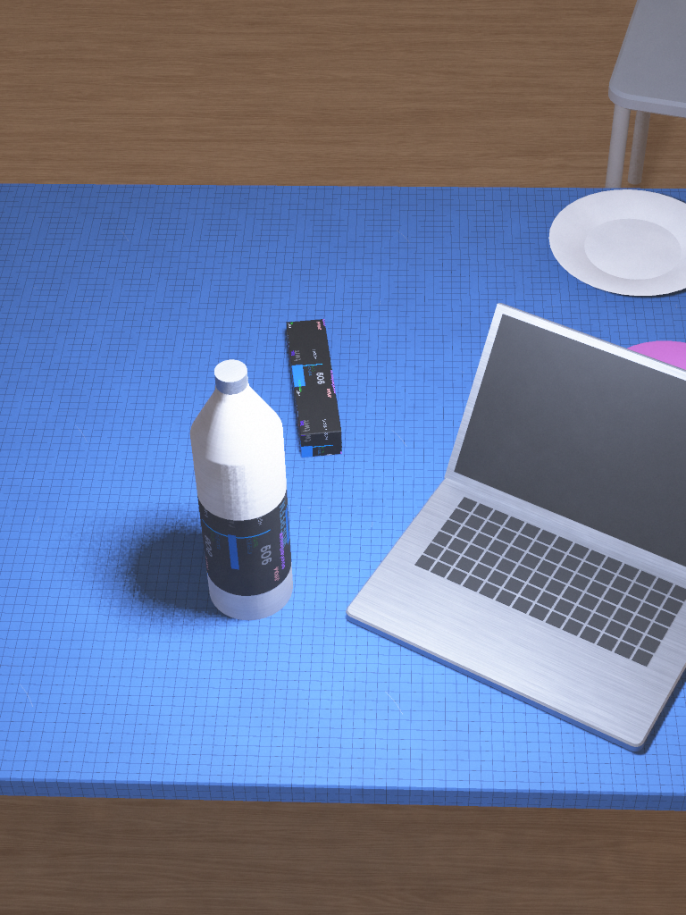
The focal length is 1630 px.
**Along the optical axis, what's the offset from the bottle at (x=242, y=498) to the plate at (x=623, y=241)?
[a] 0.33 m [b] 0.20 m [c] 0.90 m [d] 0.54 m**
d

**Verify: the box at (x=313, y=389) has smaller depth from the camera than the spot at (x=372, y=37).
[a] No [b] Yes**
b

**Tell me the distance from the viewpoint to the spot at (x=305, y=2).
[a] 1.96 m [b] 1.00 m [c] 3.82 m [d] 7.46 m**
c

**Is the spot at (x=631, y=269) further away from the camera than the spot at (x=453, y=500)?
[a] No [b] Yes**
b

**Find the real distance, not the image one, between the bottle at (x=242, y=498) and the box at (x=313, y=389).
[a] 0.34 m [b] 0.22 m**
a

